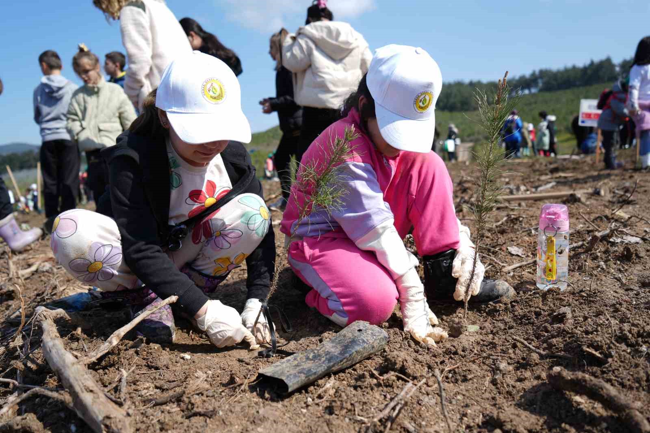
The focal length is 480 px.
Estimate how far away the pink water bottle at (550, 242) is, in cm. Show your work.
Edges: (554, 203), (552, 287)
Physical size ≈ 37.9 cm
Size in the image = √((554 - 552)² + (287 - 203)²) = 84 px
Depth = focal length × physical size / size in the image = 480 × 37.9 / 84 = 216.6 cm
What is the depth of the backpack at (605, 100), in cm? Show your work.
Edges: (608, 89), (600, 110)
Physical size ≈ 31.4 cm
Size in the image = √((608 - 600)² + (110 - 89)²) = 22 px
Depth = focal length × physical size / size in the image = 480 × 31.4 / 22 = 685.1 cm
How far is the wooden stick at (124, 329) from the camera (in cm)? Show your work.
Edges: (82, 363), (171, 296)
Physical size ≈ 39.2 cm
Size in the image = √((171 - 82)² + (363 - 296)²) = 111 px
Depth = focal length × physical size / size in the image = 480 × 39.2 / 111 = 169.5 cm
